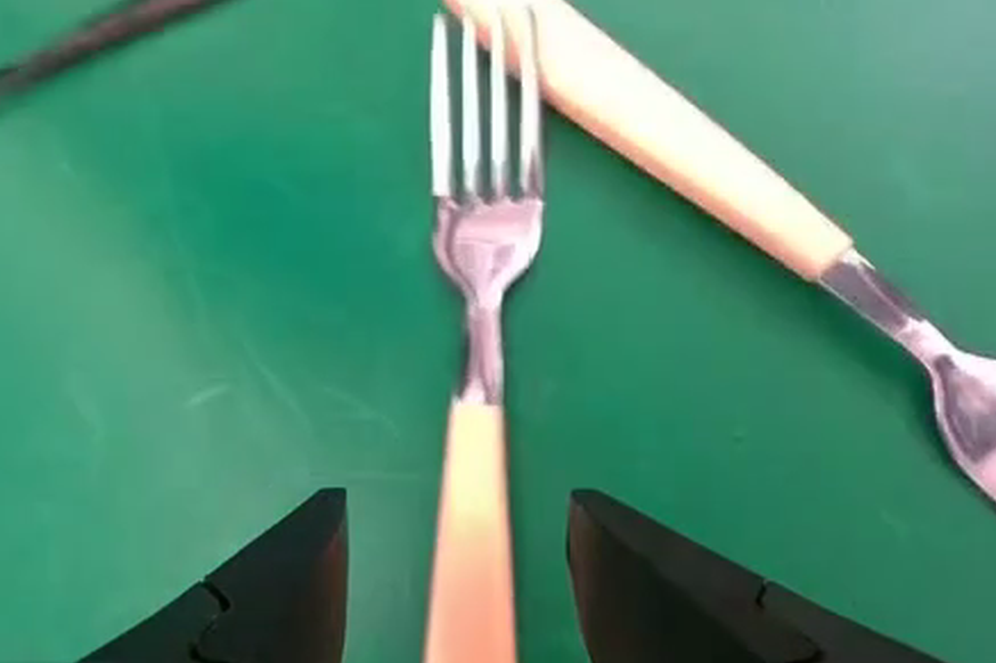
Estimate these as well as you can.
For the fingertips to be even with the tan-handled fork at (486, 217), the arm must advance 6.3 centimetres.
Measured sideways from the fingers, the position of the tan-handled fork at (486, 217) is 1.0 centimetres to the right.
Going by the hand-eye camera, the hand must shift toward the tan-handled fork at (486, 217) up.
